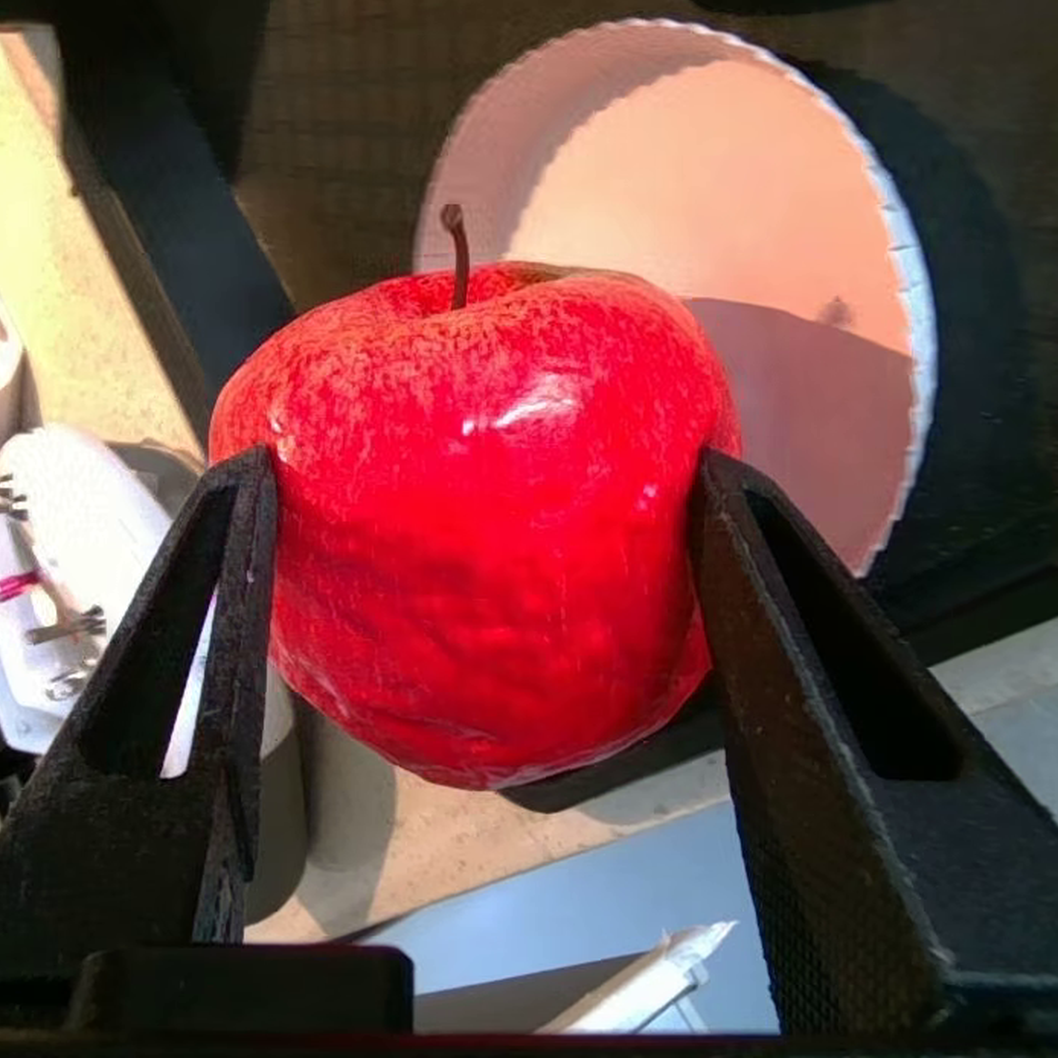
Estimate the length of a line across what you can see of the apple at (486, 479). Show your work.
Physical size ≈ 7.3 cm
Opposite edges: (427, 274), (570, 766)
Size in the image = √((570 - 427)² + (766 - 274)²) = 512 px
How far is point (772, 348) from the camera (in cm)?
14.8
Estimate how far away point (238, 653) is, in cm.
9.5
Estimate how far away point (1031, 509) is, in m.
0.126
